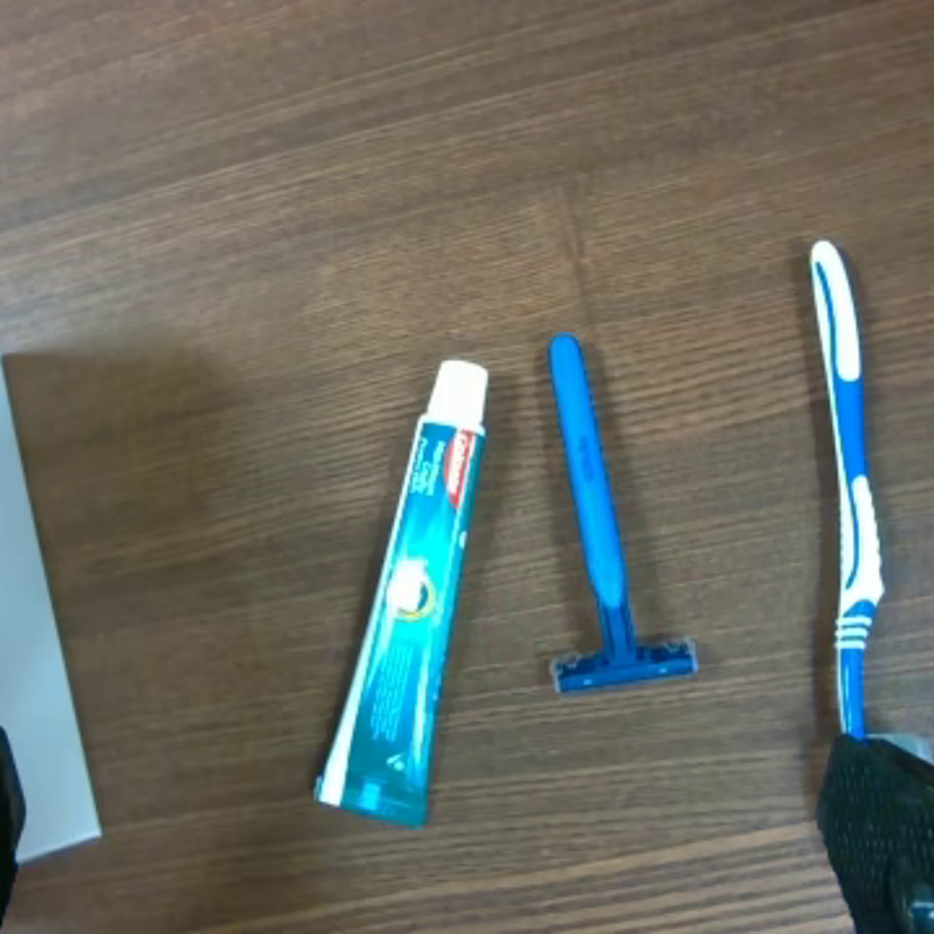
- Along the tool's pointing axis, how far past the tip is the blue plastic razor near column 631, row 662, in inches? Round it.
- 5 inches.
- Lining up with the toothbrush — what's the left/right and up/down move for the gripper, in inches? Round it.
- Right: 5 inches and up: 0 inches.
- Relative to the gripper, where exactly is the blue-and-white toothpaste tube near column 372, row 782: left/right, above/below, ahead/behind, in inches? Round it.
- Left: 1 inch, down: 5 inches and forward: 5 inches.
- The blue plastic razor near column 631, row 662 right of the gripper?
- Yes.
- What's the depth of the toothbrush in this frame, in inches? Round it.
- 10 inches.
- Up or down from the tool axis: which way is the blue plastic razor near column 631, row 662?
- In gripper coordinates, pointing straight at the blue plastic razor near column 631, row 662 requires the gripper to move down.
